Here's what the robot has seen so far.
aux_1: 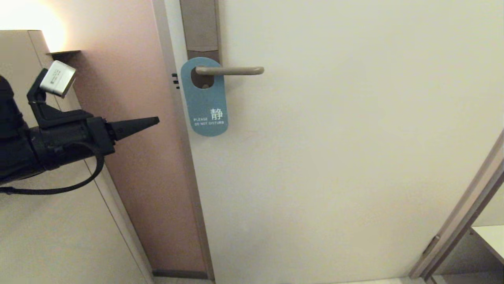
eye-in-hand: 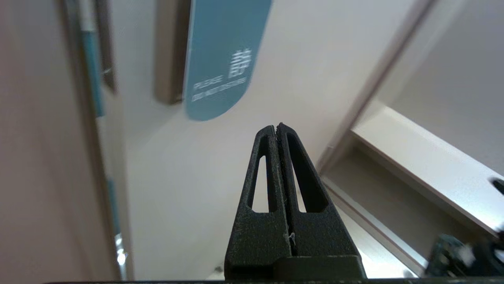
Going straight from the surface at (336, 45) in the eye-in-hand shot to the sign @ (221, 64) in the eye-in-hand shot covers 388 millimeters.
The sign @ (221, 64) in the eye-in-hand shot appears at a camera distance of 214 millimeters.
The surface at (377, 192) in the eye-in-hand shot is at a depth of 1331 millimeters.
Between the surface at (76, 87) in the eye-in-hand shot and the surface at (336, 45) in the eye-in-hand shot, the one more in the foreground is the surface at (76, 87) in the eye-in-hand shot.
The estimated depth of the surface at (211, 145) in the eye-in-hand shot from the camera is 416 millimeters.
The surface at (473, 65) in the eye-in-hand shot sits 1019 millimeters from the camera.
